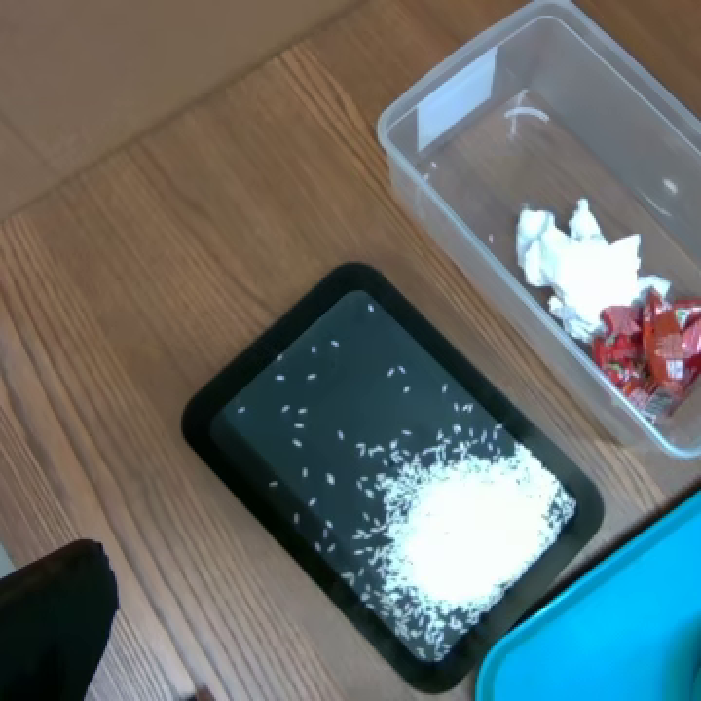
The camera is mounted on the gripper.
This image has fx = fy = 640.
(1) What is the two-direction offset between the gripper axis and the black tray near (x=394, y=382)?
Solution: 1.7cm to the left, 16.8cm down
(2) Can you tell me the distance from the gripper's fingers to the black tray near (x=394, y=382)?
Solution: 40.3cm
